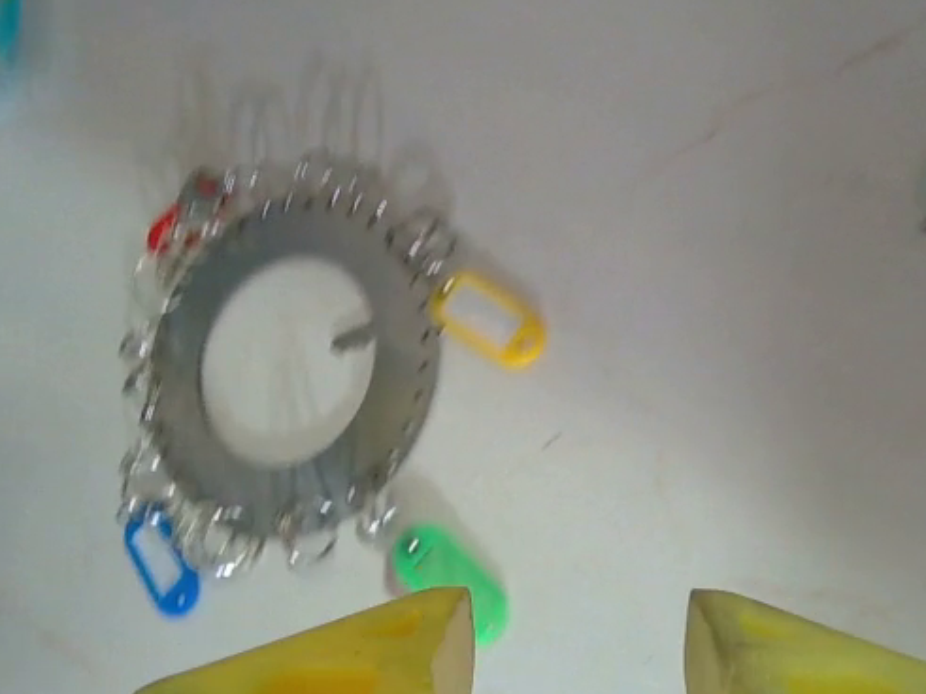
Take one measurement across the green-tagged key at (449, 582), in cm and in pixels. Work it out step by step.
True size ≈ 5.0 cm
Endpoints: (402, 535), (500, 633)
Apparent size = sqrt((500 - 402)^2 + (633 - 535)^2) = 139 px
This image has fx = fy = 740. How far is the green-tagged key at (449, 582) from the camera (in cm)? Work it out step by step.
Distance from the camera = focal length * true size / apparent size = 740 * 5.0 / 139 = 26.6 cm
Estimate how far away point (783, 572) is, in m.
0.223
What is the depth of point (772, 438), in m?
0.232
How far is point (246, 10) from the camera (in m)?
0.346
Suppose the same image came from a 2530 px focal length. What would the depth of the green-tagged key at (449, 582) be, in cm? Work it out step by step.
Distance from the camera = focal length * true size / apparent size = 2530 * 5.0 / 139 = 91.0 cm
